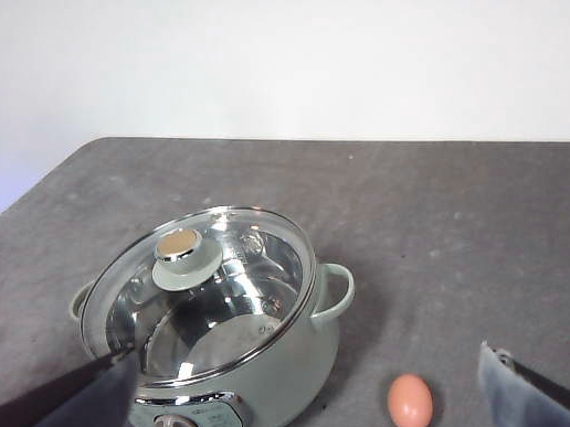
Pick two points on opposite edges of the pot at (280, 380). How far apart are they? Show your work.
Actual size ~ 25.5 cm
Opposite edges: (162, 225), (289, 423)
Size in pixels = sqrt((289 - 162)**2 + (423 - 225)**2) = 235 px
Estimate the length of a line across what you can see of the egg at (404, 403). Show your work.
Actual size ~ 4.5 cm
Opposite edges: (387, 403), (434, 403)
Size in pixels = 434 - 387 = 47 px
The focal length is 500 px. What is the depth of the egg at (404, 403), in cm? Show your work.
Distance = focal length * actual size / size in pixels = 500 * 4.5 / 47 = 47.9 cm
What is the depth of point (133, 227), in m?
0.83
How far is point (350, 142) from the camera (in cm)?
88.6
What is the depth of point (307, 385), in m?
0.48
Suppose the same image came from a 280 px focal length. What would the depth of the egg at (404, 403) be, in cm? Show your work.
Distance = focal length * actual size / size in pixels = 280 * 4.5 / 47 = 26.8 cm
